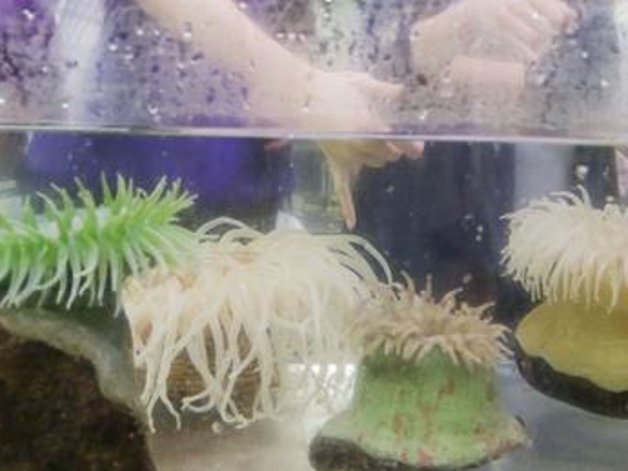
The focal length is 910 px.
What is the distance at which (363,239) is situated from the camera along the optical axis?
0.75 m

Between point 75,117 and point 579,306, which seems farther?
point 579,306

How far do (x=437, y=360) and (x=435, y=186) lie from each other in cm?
16

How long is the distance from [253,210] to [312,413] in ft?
0.57

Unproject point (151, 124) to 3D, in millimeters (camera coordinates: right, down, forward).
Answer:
(-125, -86, 687)

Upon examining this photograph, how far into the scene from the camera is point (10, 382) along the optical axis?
0.66 meters

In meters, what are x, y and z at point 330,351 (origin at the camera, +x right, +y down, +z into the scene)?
(0.01, 0.10, 0.77)

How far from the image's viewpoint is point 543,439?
787 mm

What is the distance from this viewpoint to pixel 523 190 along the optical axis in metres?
0.74

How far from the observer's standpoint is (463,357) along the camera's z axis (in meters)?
0.79

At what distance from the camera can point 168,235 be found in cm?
72

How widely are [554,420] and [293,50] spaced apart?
0.38 metres

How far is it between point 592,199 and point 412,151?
16cm

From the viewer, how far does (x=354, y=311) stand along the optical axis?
0.77 meters

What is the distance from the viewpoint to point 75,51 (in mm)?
671

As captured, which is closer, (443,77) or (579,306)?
(443,77)

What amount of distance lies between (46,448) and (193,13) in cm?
34

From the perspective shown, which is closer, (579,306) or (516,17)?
(516,17)

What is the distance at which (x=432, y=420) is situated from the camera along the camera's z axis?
788mm

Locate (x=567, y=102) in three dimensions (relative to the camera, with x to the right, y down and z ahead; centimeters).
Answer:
(19, -10, 69)

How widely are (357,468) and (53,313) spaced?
0.90 ft
